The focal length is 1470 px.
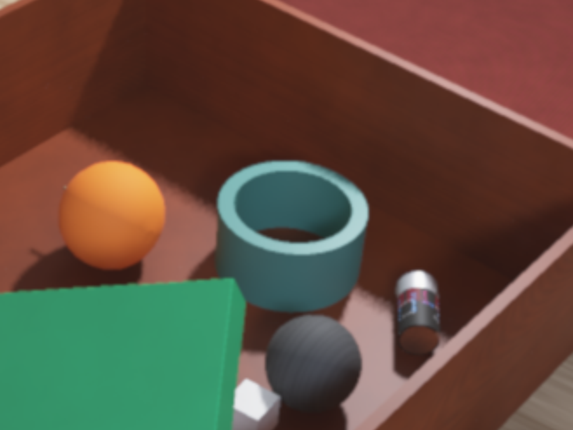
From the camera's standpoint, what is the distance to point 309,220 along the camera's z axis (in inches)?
38.84

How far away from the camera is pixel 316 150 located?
1.03 metres

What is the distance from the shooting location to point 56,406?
713mm

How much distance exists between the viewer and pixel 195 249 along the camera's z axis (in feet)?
3.17

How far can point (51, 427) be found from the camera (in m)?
0.71

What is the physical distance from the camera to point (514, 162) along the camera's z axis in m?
0.92

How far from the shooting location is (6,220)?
3.202 feet

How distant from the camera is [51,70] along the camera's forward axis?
101.9 cm
